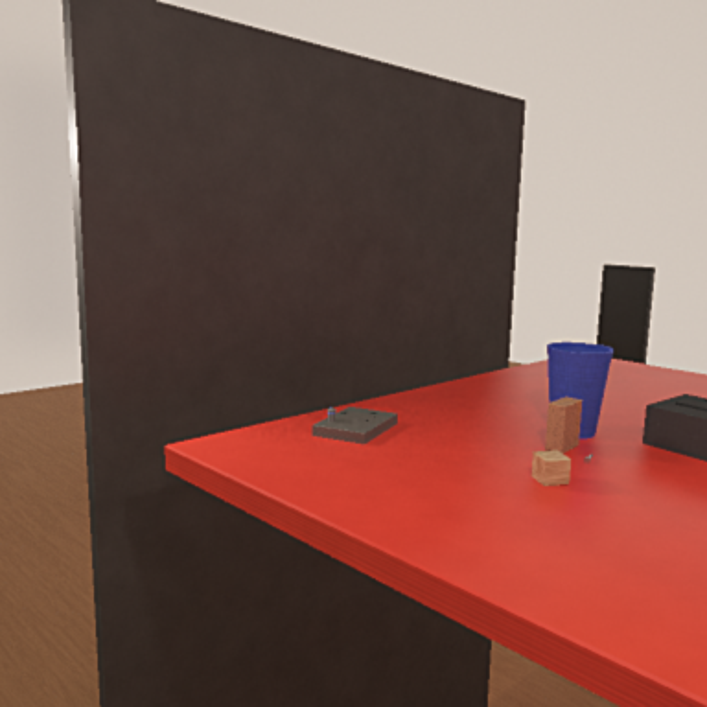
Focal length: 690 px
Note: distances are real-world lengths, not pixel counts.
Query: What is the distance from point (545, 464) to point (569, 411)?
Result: 120 mm
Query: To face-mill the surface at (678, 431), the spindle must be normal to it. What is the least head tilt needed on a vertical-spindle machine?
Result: 90 deg
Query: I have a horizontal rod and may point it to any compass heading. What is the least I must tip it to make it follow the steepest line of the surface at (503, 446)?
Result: 0 deg
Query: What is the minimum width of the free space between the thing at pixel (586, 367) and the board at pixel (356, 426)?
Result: 187 mm
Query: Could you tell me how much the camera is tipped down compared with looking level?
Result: 11 deg
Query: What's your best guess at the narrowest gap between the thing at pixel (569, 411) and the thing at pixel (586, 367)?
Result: 15 mm
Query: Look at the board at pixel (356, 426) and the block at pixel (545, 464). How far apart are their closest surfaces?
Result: 192 mm
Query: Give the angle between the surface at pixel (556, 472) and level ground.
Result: 90 deg
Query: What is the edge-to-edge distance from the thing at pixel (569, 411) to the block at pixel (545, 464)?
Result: 70 mm
